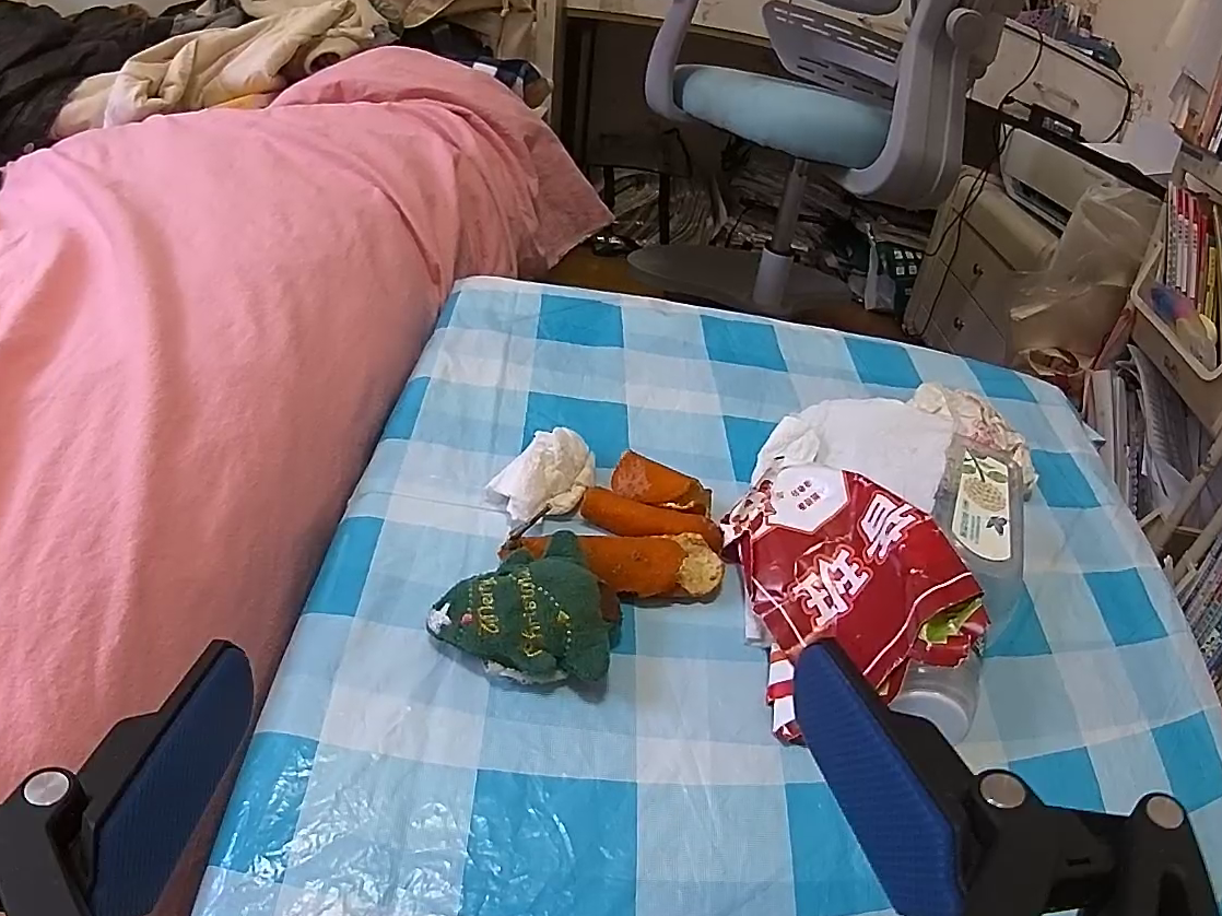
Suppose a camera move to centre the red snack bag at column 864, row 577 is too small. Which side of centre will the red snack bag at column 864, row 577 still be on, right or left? right
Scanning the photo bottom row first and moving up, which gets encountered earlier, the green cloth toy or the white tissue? the green cloth toy
